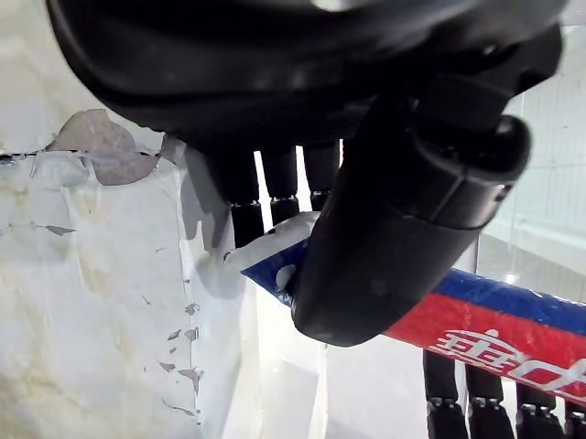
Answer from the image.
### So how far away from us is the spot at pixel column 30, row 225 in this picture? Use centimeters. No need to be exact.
12 centimeters

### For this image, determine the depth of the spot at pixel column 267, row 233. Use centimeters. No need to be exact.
10 centimeters

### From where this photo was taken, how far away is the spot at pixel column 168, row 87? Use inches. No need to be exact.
2 inches

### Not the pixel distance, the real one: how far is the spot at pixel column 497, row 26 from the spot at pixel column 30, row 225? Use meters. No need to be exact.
0.16 meters

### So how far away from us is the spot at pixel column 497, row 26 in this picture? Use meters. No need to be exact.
0.04 meters

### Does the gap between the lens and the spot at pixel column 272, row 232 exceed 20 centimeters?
No

